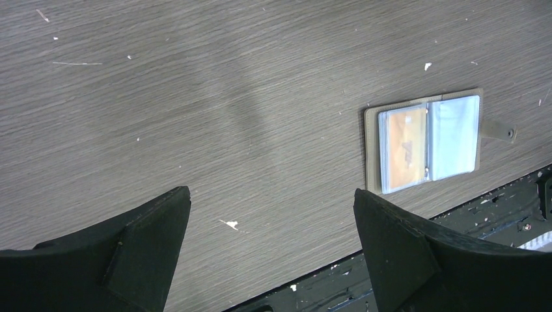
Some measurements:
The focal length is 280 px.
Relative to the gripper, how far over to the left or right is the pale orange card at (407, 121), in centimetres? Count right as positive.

+15

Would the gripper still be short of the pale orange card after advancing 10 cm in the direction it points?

Yes

